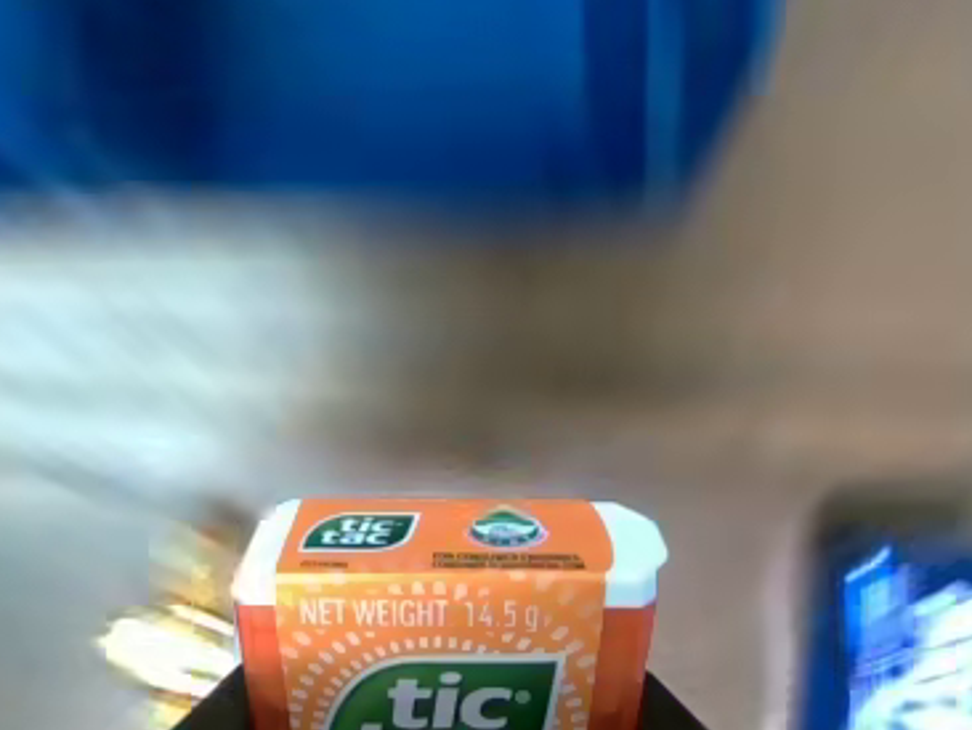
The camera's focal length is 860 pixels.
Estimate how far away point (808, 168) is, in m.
0.192
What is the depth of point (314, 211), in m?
0.184
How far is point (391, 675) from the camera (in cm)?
7.3
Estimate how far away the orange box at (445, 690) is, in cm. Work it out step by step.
True size ≈ 3.4 cm
Endpoints: (250, 690), (638, 690)
Apparent size = 638 - 250 = 388 px
Depth = focal length · true size / apparent size = 860 · 3.4 / 388 = 7.5 cm
